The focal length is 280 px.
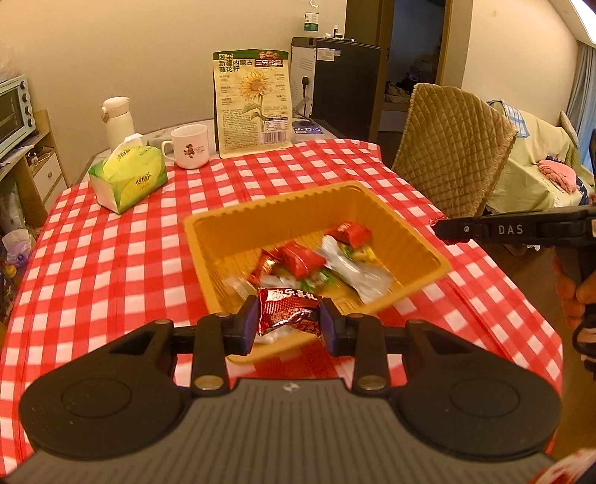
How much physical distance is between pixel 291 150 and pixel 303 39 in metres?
0.67

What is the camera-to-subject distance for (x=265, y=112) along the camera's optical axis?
63.3 centimetres

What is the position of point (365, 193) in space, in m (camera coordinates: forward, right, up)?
(0.413, 0.115, 0.065)

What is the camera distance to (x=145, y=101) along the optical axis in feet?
3.40

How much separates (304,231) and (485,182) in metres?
0.69

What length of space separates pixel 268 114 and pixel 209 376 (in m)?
0.67

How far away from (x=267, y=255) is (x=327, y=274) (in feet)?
0.27

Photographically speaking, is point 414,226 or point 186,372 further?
point 414,226

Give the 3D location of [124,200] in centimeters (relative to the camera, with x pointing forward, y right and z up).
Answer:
(44.7, -30.8, 6.5)

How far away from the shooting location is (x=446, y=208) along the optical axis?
0.89 metres

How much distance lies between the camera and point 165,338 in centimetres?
8.1

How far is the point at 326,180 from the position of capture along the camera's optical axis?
0.57 metres

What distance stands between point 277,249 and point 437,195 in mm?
795

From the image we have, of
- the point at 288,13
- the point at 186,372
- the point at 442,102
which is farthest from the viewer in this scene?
the point at 288,13

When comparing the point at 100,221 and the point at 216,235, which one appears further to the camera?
the point at 100,221

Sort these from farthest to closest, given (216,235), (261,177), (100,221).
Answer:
(261,177)
(100,221)
(216,235)

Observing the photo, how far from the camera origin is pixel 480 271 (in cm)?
38.0

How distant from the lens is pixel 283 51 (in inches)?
23.39

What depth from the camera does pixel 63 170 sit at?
1.05 m

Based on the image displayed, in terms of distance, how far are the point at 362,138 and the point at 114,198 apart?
41.50 inches

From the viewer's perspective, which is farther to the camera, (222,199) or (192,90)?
(192,90)

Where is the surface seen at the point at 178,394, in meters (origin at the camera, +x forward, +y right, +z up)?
(0.053, -0.026, -0.037)

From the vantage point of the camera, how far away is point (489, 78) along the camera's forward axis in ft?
4.80
